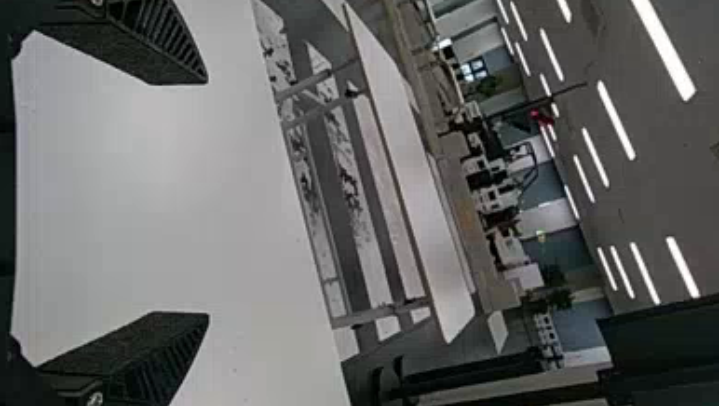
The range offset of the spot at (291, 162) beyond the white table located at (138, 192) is 6.1 feet.
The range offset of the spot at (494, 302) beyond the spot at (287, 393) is 19.4 feet.
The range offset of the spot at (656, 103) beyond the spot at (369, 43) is 9.4 feet.
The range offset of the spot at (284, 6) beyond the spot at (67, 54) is 8.5 feet.
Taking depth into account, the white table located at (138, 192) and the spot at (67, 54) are 0.5 feet apart.
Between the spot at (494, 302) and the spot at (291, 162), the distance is 17.0 feet.
